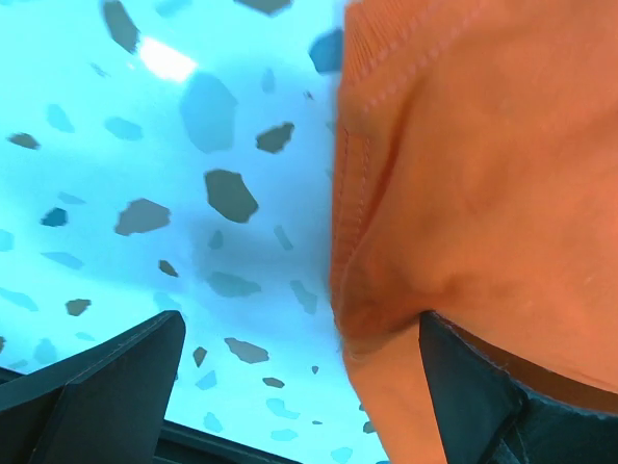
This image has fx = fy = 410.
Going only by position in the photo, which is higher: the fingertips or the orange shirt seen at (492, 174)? the orange shirt seen at (492, 174)
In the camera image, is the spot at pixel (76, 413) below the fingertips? yes
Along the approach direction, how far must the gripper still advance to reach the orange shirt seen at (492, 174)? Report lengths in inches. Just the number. 1.1
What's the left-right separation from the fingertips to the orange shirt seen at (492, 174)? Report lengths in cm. 6.5 to the right
